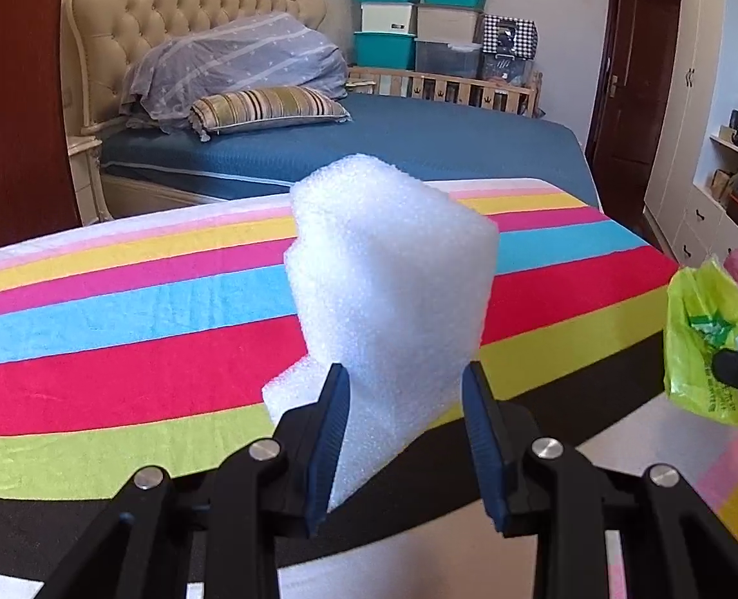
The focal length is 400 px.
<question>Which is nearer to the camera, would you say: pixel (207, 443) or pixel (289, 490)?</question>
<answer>pixel (289, 490)</answer>
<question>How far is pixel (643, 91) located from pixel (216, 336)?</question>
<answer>approximately 414 cm</answer>
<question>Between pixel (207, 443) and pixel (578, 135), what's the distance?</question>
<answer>approximately 431 cm</answer>
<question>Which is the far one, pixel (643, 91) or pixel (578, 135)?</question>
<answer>pixel (578, 135)</answer>
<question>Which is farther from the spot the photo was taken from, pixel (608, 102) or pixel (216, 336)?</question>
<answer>pixel (608, 102)</answer>
